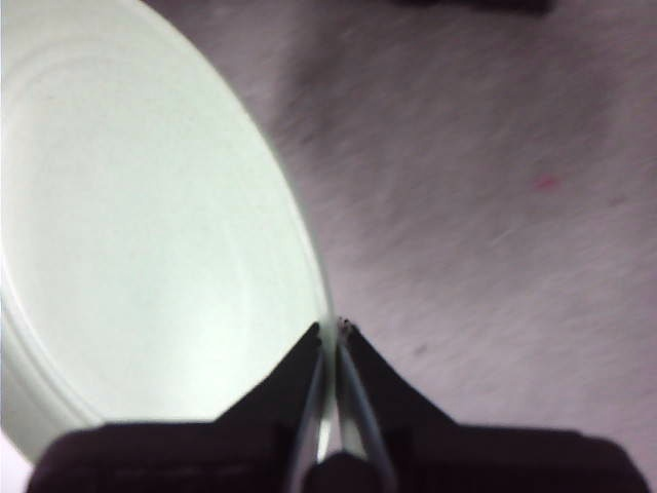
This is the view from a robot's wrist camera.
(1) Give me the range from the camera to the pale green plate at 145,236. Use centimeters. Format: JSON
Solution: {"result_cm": 16.4}
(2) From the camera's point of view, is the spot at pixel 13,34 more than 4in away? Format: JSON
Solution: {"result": true}
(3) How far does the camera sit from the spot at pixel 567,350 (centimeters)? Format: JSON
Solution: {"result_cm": 27.7}
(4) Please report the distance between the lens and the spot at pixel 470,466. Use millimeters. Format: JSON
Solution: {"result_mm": 54}
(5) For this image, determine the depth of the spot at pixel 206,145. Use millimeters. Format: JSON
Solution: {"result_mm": 140}
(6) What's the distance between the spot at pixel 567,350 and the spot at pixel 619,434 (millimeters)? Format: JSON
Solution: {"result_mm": 55}
